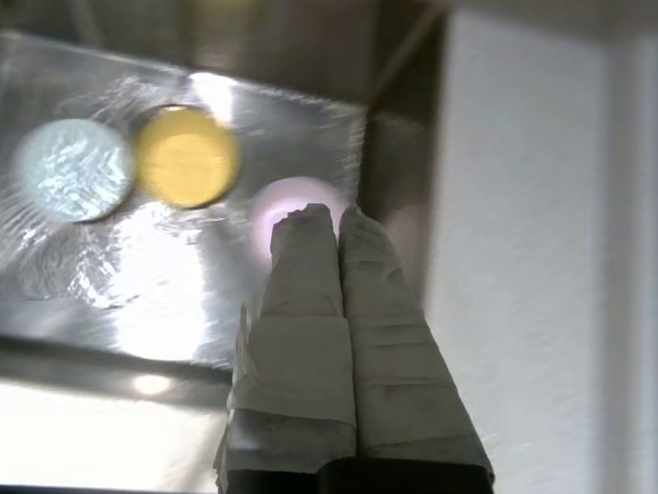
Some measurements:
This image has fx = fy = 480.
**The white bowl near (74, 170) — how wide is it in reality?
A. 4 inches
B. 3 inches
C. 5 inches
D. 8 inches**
C

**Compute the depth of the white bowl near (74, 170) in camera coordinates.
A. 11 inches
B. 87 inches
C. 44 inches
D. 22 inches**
D

